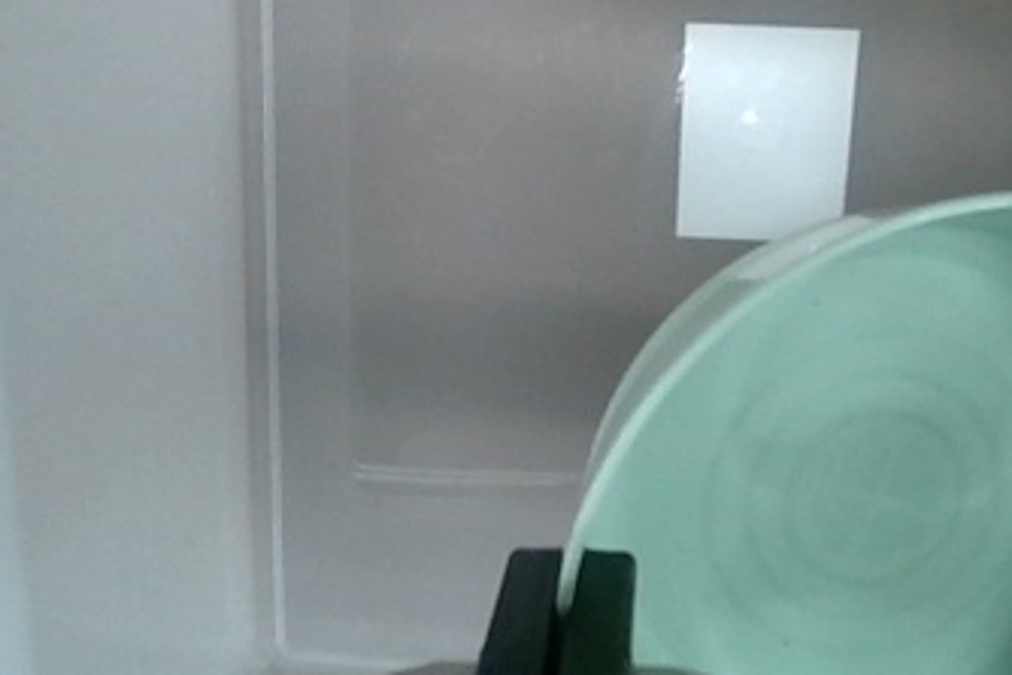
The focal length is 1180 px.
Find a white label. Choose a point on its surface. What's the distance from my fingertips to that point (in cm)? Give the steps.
Where the fingertips would meet: pixel (569, 662), depth ~ 16.4 cm
White label: pixel (765, 128), depth ~ 24.8 cm
Ahead = object depth - fingertip depth = 24.8 - 16.4 = 8.4 cm
Right of the fingertips ~ 3.6 cm
Down from the fingertips ~ -8.1 cm
Total distance = sqrt(ahead**2 + right**2 + down**2) = sqrt(8.4**2 + 3.6**2 + (-8.1)**2) = 12.2 cm
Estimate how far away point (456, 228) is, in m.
0.257
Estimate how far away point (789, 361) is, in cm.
19.4
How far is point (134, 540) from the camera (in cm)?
25.0
